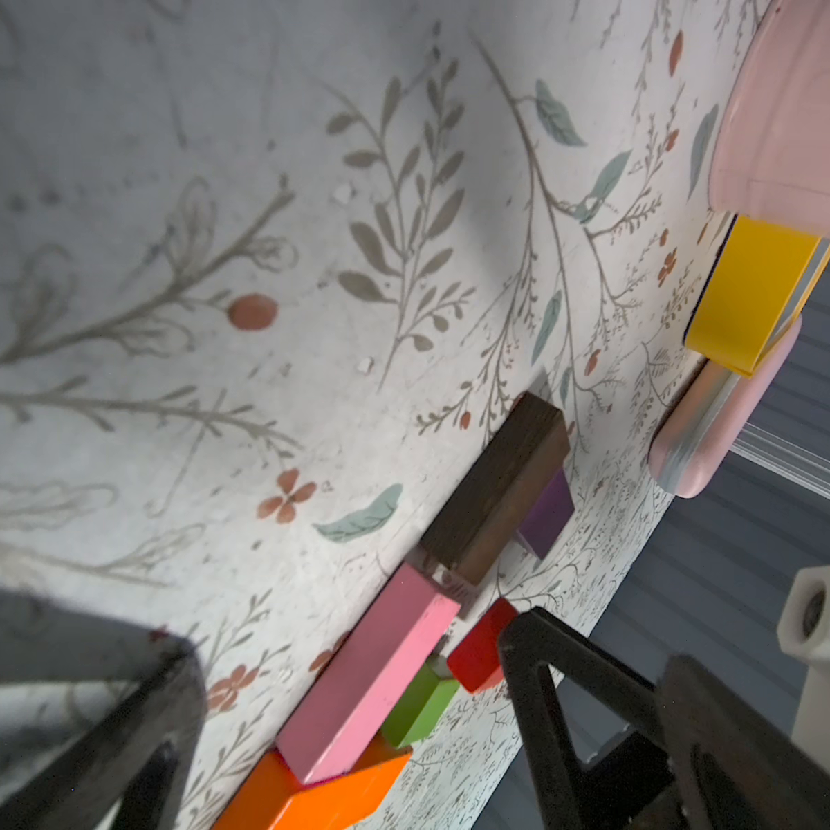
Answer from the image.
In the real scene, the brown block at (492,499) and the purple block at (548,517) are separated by 5.6 cm, point to point.
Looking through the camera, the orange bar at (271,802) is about 12.8 cm away.
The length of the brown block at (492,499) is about 5.9 cm.
